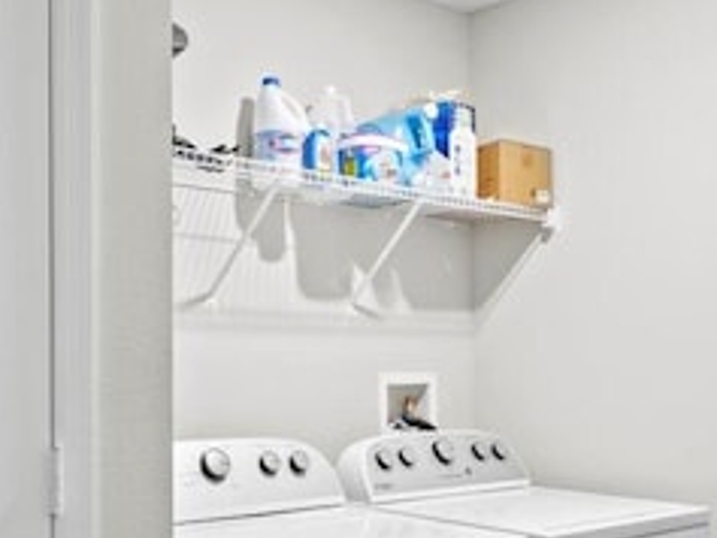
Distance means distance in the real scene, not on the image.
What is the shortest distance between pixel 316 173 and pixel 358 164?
163 millimetres

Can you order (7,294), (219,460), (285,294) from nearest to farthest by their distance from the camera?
1. (7,294)
2. (219,460)
3. (285,294)

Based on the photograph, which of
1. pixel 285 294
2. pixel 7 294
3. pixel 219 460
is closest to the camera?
pixel 7 294

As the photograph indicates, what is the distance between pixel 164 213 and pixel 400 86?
1715mm

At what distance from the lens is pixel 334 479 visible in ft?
7.72

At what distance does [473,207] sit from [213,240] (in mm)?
762

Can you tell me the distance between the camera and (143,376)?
55.5 inches

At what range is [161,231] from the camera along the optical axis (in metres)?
1.46

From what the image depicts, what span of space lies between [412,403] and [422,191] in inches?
27.0

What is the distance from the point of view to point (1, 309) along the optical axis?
49.4 inches

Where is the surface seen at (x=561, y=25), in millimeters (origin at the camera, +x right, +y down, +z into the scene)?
(589, -716, 3098)

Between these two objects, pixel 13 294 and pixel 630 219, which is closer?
pixel 13 294

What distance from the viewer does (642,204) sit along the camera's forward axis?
2843 millimetres

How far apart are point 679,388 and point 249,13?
1553 mm

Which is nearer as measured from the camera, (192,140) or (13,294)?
(13,294)

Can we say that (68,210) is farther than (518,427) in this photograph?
No

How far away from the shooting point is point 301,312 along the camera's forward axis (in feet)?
8.84

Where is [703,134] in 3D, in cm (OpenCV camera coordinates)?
(90, -34, 275)

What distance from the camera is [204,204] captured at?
2508 mm

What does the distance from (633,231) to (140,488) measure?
1.87 metres

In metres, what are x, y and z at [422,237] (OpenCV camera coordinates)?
(0.18, -0.09, 3.05)

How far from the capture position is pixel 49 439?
129 cm

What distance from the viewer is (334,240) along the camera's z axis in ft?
9.17
